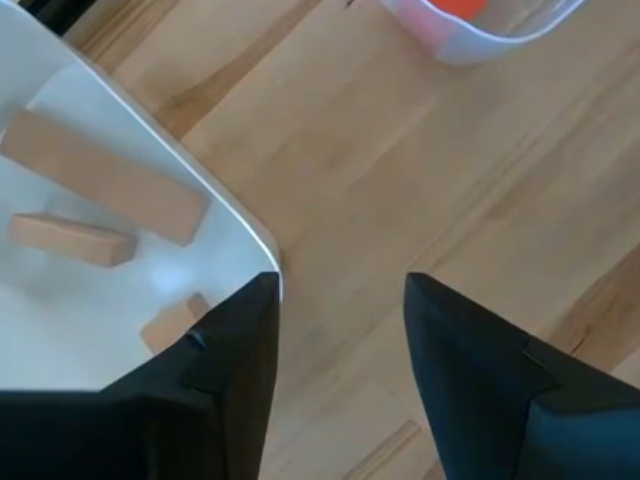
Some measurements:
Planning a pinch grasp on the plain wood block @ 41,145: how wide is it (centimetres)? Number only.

3.0

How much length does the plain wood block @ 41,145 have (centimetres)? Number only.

12.5

